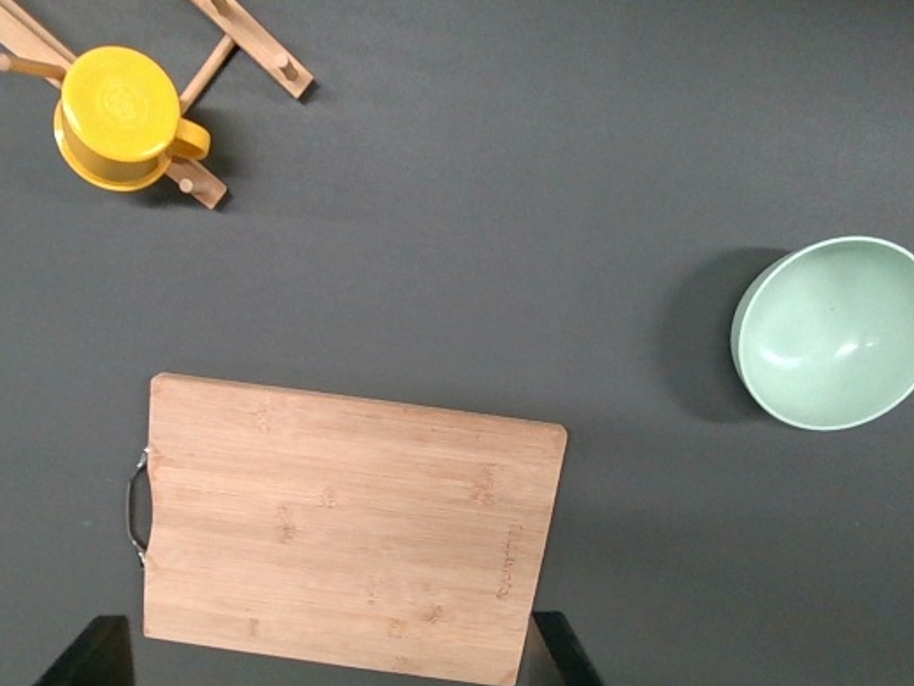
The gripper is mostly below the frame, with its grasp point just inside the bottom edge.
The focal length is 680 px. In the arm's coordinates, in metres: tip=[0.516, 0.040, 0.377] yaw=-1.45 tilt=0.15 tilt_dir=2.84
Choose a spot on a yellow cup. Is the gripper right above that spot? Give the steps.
Yellow cup: pixel (121, 130)
Spot straight below the gripper: (392, 368)
Error right in the picture ≈ -0.154 m
Error up in the picture ≈ 0.166 m
Picture right, in the arm's axes = (cos(yaw), sin(yaw)) = (cos(-1.45), sin(-1.45)) = (0.121, -0.993)
Picture up, in the arm's axes = (-sin(yaw), cos(yaw)) = (0.993, 0.121)
Move = error right × picture right + error up × picture up = -0.154 × (0.121, -0.993) + 0.166 × (0.993, 0.121) = (0.146, 0.173) m
Target = tip + move = (0.516, 0.040) + (0.146, 0.173) = (0.662, 0.213) m
Length of the move = √(0.146² + 0.173²) = 0.226 m
Lined up (within 0.02 m)? 0.226 ≥ 0.02, so no
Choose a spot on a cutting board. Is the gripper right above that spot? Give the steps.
Cutting board: pixel (332, 528)
Spot straight below the gripper: (392, 368)
Error right in the picture ≈ -0.051 m
Error up in the picture ≈ -0.133 m
Picture right, in the arm's axes = (cos(yaw), sin(yaw)) = (cos(-1.45), sin(-1.45)) = (0.121, -0.993)
Picture up, in the arm's axes = (-sin(yaw), cos(yaw)) = (0.993, 0.121)
Move = error right × picture right + error up × picture up = -0.051 × (0.121, -0.993) + (-0.133) × (0.993, 0.121) = (-0.138, 0.035) m
Target = tip + move = (0.516, 0.040) + (-0.138, 0.035) = (0.378, 0.075) m
Length of the move = √((-0.138)² + 0.035²) = 0.142 m
Lined up (within 0.02 m)? 0.142 ≥ 0.02, so no
